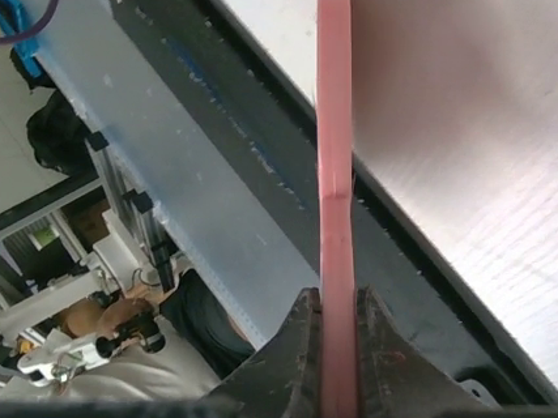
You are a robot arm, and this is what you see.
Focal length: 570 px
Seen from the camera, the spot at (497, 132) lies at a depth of 0.202 m.
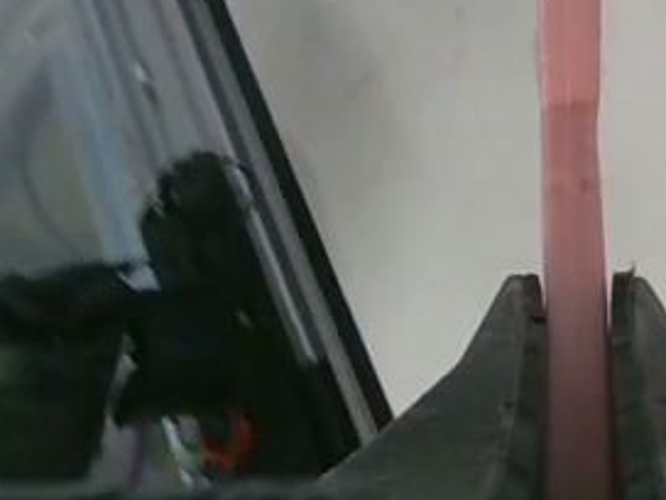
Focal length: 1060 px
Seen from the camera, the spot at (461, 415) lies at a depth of 0.092 m.
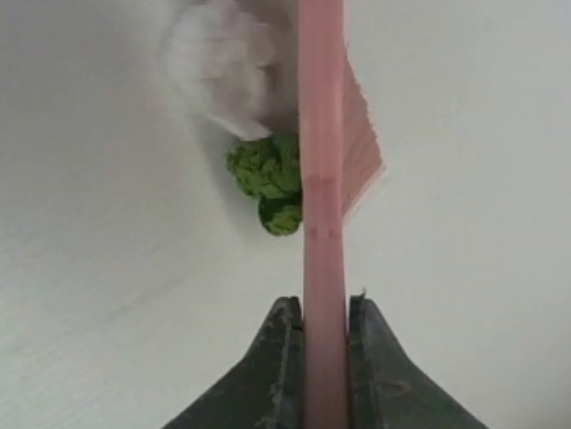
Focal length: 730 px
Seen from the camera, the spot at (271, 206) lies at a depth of 0.264 m.
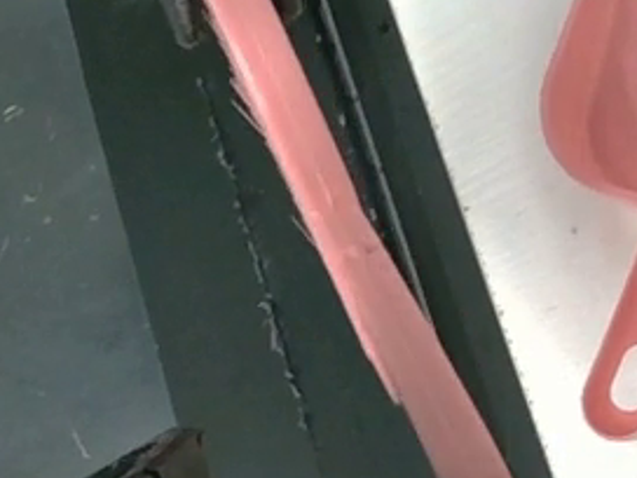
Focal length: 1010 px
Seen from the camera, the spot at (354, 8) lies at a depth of 0.452 m.
